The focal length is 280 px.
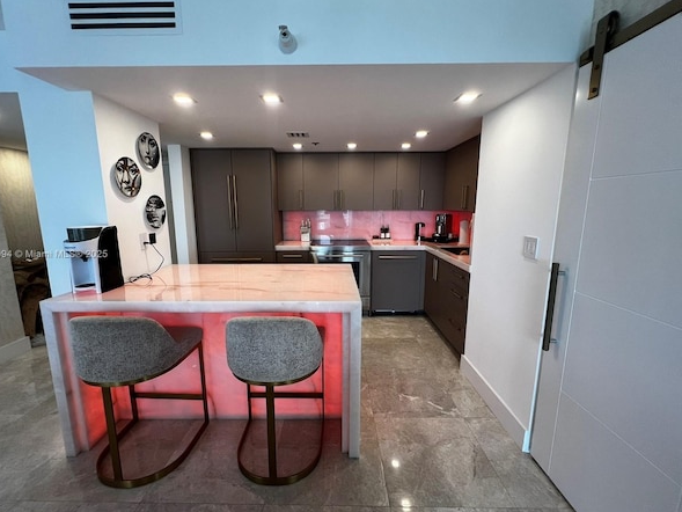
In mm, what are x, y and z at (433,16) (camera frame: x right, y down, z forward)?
(436, -1138, 1354)

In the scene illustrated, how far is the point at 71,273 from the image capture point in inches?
61.6

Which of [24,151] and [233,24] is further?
[24,151]

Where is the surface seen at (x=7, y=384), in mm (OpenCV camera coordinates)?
(-2755, 1052, 2218)

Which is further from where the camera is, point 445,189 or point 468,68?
point 445,189

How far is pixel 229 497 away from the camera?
55.1 inches

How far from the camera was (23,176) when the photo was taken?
3.07 metres

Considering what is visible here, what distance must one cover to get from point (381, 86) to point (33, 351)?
13.2ft

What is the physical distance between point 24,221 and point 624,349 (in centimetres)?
521

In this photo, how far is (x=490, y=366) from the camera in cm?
211

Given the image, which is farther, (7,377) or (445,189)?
(445,189)

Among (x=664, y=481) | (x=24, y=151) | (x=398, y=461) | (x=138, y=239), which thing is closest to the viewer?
(x=664, y=481)

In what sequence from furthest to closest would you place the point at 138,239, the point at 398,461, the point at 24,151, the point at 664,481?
the point at 24,151 → the point at 138,239 → the point at 398,461 → the point at 664,481

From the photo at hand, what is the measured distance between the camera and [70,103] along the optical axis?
5.35 ft

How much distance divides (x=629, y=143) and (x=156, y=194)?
9.37 feet

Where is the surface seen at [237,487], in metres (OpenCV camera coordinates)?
(-0.54, 1.20, 1.46)

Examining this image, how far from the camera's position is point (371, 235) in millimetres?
4279

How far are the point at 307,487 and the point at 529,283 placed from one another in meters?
1.66

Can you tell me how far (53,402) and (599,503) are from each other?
3.34m

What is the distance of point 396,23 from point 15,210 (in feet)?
14.1

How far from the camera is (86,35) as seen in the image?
132 centimetres

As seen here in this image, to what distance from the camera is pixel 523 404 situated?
5.73 ft

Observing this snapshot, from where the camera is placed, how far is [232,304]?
1430 mm
